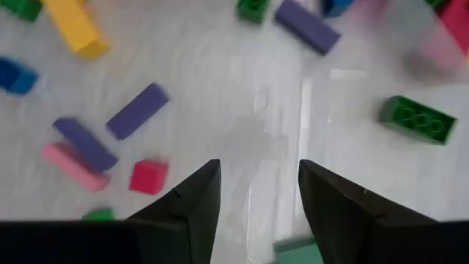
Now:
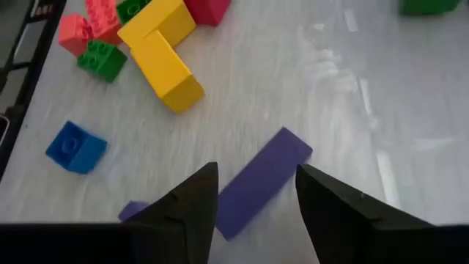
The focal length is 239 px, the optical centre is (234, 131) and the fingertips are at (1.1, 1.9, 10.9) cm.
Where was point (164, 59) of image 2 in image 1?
[77, 21]
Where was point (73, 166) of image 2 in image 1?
[13, 89]
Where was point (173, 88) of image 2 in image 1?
[84, 46]
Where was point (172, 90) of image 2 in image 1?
[83, 48]
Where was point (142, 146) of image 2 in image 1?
[66, 81]
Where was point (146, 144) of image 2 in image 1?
[69, 80]
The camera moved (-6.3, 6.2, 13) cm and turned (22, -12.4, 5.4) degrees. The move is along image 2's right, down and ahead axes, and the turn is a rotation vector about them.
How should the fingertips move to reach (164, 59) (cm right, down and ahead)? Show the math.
In image 1: (77, 21)
Lens distortion: small
Without the rotation = (77, 21) rotated by (-22, 12.4, -5.4) degrees = (148, 136)
Parallax in y = 136 - 59 = 77 px
Pixels from centre = 136 - 131 = 5 px
Depth = (focal length * move down - pixels from centre * move ahead) / parallax = (239 * 6.2 - 5 * 13) / 77 = (1481.8 - 65) / 77 = 1416.8 / 77 = 18.4 cm
Right of the camera = (x - centre x) * depth / focal length = (164 - 234) * 18.4 / 239 = -5.4 cm
Down from the camera = (y - centre y) * depth / focal length = (59 - 131) * 18.4 / 239 = -5.5 cm
Offset = (right, down, depth) - fingertips = (-5.4, -5.5, 18.4) - (1.1, 1.9, 10.9) = (-6.5, -7.4, 7.5) cm
Between the fingers? no
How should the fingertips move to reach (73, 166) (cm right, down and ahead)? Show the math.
In image 1: (13, 89)
Lens distortion: small
Without the rotation = (13, 89) rotated by (-22, 12.4, -5.4) degrees = (92, 198)
Parallax in y = 198 - 166 = 32 px
Pixels from centre = 198 - 131 = 67 px
Depth = (focal length * move down - pixels from centre * move ahead) / parallax = (239 * 6.2 - 67 * 13) / 32 = (1481.8 - 871) / 32 = 610.8 / 32 = 19.1 cm
Right of the camera = (x - centre x) * depth / focal length = (73 - 234) * 19.1 / 239 = -12.9 cm
Down from the camera = (y - centre y) * depth / focal length = (166 - 131) * 19.1 / 239 = 2.8 cm
Offset = (right, down, depth) - fingertips = (-12.9, 2.8, 19.1) - (1.1, 1.9, 10.9) = (-14.0, 0.9, 8.2) cm
Between the fingers? no
